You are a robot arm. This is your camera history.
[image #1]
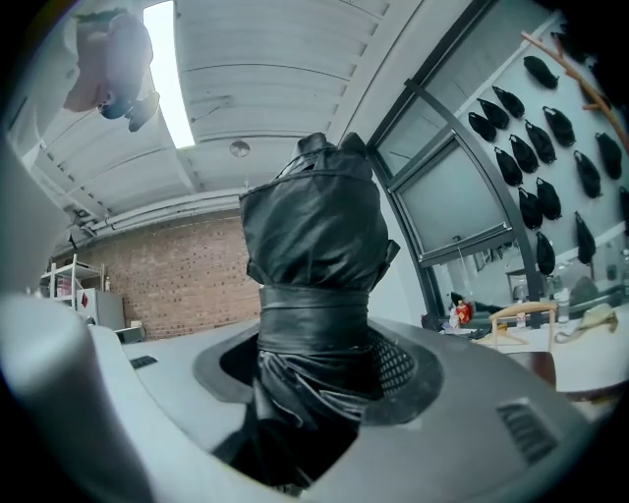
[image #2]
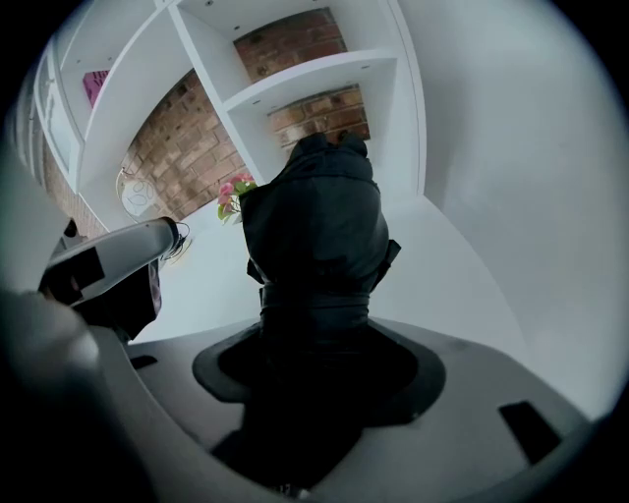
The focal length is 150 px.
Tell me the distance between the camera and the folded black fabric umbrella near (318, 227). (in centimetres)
around 8.3 cm

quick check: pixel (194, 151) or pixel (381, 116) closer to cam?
pixel (381, 116)

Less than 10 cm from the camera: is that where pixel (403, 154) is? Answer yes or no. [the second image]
no

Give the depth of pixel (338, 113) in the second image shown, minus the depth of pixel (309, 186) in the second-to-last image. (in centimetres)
31.0 cm

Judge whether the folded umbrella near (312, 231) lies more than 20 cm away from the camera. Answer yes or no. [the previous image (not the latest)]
no

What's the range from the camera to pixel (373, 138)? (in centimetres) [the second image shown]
around 34.0 cm

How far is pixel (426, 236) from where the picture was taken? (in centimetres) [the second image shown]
around 20.7 cm

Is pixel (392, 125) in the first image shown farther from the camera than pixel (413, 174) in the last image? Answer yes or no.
yes

